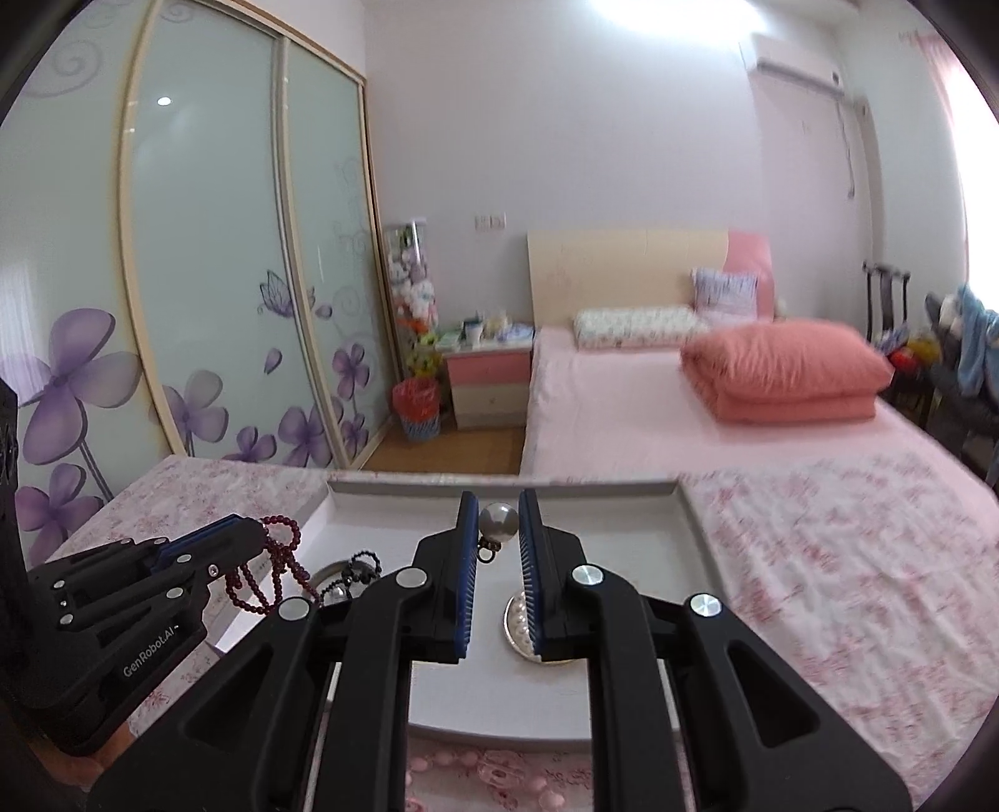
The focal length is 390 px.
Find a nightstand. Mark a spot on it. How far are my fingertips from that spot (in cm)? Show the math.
Where the fingertips would meet: at (502, 511), depth ≈ 12.9 cm
Nightstand: at (491, 376), depth ≈ 198.3 cm
Ahead = object depth − fingertip depth = 198.3 − 12.9 = 185.4 cm
Right of the fingertips ≈ -4.2 cm
Down from the fingertips ≈ -18.6 cm
Straight-line distance = √(ahead² + right² + down²) = √(185.4² + (-4.2)² + (-18.6)²) = 186.4 cm
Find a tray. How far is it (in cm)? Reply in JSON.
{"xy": [643, 531], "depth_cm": 28.4}
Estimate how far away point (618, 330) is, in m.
1.674
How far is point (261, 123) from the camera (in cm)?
100.3
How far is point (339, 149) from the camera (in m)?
1.587
